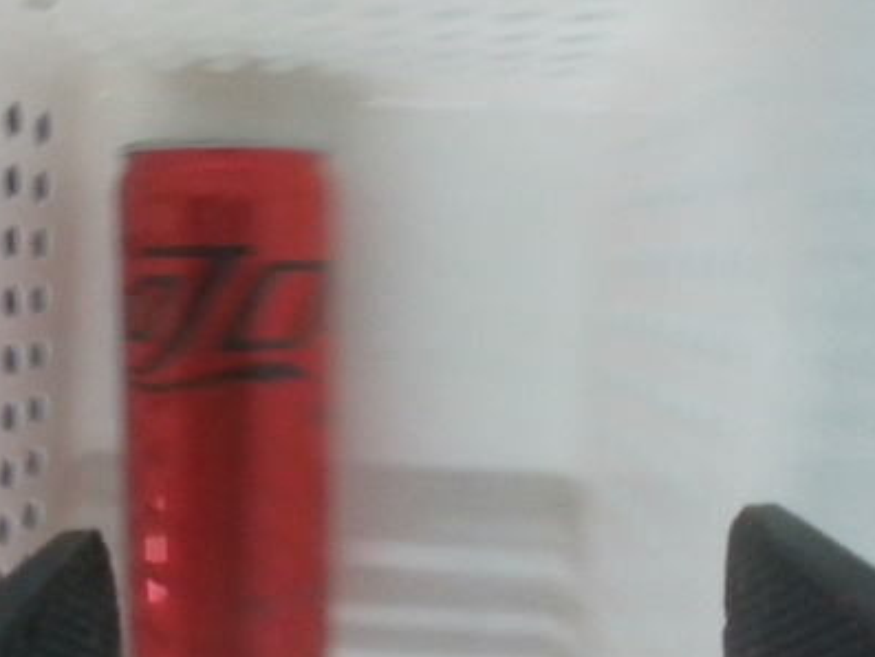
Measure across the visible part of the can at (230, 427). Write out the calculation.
Physical span ≈ 4.9 cm
Edge pixels: (124, 427), (329, 427)
Apparent span = 329 - 124 = 205 px
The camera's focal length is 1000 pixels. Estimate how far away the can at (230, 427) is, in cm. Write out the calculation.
Depth = focal length * physical span / apparent span = 1000 * 4.9 / 205 = 23.9 cm
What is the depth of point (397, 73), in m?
0.28
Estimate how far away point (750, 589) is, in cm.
11.2
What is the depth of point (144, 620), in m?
0.24
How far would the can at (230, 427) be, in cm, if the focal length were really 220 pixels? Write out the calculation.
Depth = focal length * physical span / apparent span = 220 * 4.9 / 205 = 5.3 cm
